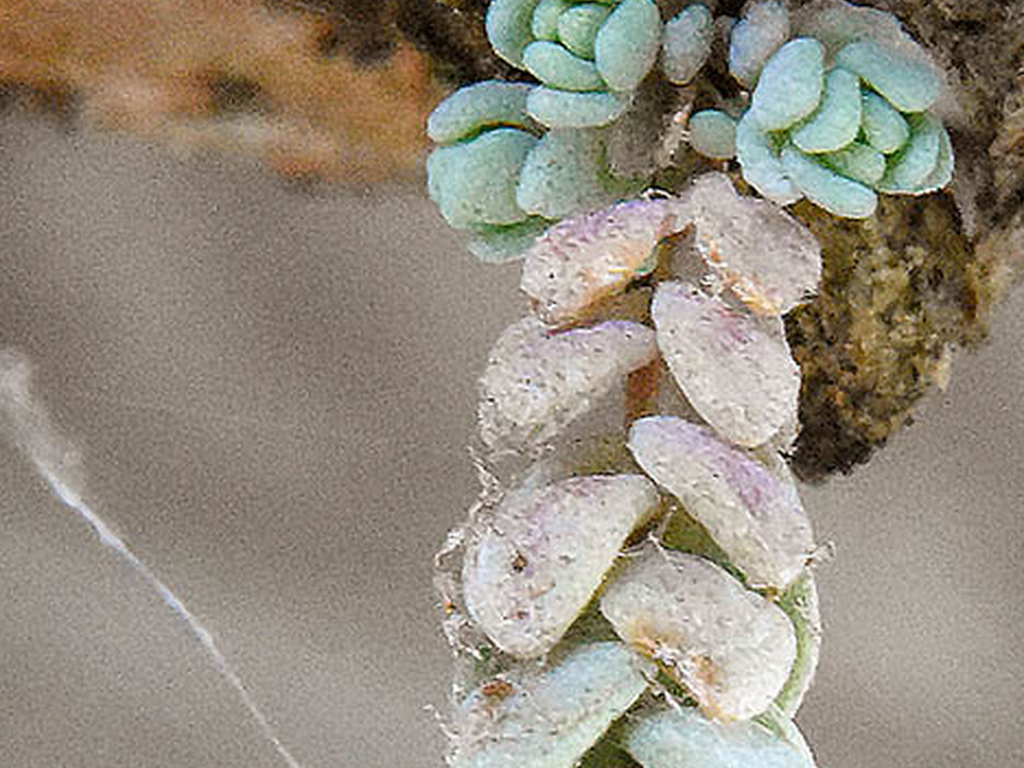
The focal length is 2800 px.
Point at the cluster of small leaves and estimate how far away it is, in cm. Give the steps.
Pixel: (675, 97)
Endpoints: (434, 110), (937, 88)
Apparent size = sqrt((937 - 434)^2 + (110 - 88)^2) = 503 px
Physical size: about 1.5 cm
Distance = focal length * physical size / apparent size = 2800 * 1.5 / 503 = 8.3 cm
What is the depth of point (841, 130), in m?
0.081
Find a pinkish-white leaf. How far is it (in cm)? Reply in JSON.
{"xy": [550, 556], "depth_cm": 8.1}
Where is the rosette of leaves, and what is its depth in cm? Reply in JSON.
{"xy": [574, 88], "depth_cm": 8.3}
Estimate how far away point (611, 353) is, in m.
0.083
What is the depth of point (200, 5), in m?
0.105
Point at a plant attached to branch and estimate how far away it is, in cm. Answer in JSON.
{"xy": [659, 690], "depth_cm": 8.2}
